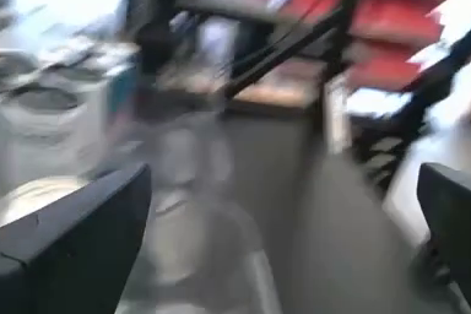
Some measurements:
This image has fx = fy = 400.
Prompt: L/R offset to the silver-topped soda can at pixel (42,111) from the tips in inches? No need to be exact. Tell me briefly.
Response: 7 inches to the left, more or less.

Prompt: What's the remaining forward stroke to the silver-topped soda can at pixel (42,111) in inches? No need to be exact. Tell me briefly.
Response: Still 7 inches.

